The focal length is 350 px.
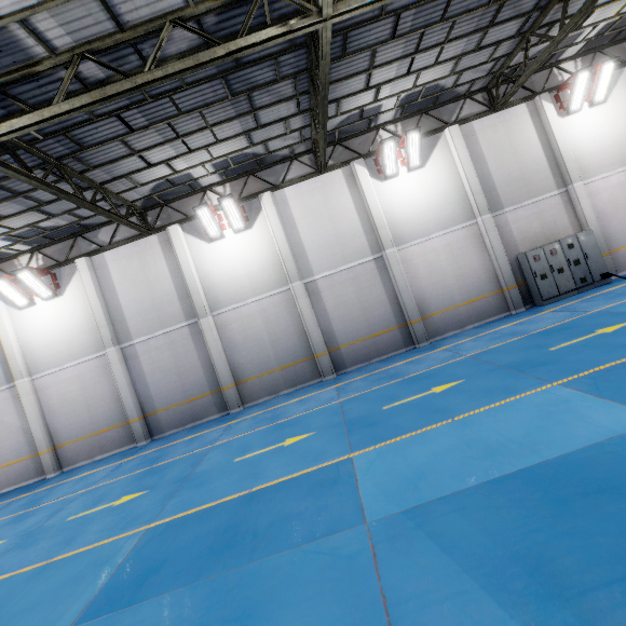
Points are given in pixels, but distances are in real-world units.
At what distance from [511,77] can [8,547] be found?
67.4ft

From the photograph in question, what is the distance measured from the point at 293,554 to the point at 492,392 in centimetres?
493

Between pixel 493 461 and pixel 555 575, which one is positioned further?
pixel 493 461

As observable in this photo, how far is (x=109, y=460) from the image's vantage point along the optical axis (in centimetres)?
1351

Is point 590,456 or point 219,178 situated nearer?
point 590,456

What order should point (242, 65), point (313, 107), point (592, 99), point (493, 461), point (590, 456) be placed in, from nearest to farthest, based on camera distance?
1. point (590, 456)
2. point (493, 461)
3. point (242, 65)
4. point (313, 107)
5. point (592, 99)

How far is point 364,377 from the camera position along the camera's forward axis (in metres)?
12.2

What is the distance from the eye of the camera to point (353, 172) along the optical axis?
1396 cm

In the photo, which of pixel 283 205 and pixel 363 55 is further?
pixel 283 205

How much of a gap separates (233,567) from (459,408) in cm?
474

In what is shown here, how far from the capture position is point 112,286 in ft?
47.0

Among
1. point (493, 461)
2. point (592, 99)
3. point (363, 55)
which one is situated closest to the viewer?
point (493, 461)

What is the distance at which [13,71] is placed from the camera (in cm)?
663

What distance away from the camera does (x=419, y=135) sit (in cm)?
1306

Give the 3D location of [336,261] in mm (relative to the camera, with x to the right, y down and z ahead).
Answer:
(954, -2130, 14127)

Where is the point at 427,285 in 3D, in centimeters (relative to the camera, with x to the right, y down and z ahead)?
(470, -115, 1406)

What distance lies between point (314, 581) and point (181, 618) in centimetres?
159

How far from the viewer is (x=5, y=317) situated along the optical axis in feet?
46.7

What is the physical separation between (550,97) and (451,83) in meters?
4.66

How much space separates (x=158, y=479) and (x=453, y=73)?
52.6ft

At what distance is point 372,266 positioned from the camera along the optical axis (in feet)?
46.2

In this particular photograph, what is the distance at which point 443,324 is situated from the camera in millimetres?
14059

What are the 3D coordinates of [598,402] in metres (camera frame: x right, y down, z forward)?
(4.37, 1.35, 5.31)
